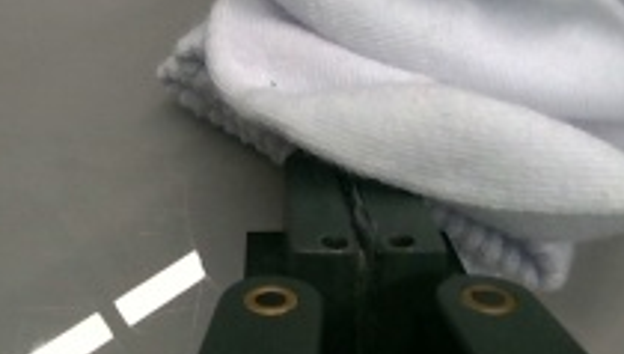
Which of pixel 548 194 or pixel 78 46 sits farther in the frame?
pixel 78 46

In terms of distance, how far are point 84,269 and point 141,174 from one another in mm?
20

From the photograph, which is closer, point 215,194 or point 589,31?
point 589,31

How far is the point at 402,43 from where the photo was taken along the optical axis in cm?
8.4

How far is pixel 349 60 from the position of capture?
0.086m

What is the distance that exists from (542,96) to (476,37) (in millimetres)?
14

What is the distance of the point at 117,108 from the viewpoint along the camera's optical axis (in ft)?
0.400

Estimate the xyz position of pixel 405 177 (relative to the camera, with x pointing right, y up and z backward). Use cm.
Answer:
(1.1, 0.0, -7.7)

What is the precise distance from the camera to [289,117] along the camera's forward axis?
3.12 inches

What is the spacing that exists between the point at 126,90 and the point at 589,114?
0.269ft

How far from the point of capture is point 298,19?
9.0cm

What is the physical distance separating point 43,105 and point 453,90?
7.9 cm

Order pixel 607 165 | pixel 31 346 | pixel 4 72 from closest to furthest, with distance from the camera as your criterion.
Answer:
pixel 607 165 < pixel 31 346 < pixel 4 72

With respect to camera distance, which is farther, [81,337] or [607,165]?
[81,337]

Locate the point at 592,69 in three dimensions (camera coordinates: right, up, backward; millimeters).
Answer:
(38, 15, -91)

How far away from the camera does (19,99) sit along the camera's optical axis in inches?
4.65

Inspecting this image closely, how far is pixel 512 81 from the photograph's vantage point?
90mm

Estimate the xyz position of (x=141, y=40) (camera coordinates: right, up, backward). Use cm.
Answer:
(-3.5, 2.8, -13.0)

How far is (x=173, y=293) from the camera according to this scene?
10.8cm

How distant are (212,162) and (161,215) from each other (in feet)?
0.047

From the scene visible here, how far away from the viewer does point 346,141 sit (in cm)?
7.8

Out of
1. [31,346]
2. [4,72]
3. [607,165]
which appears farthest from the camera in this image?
[4,72]
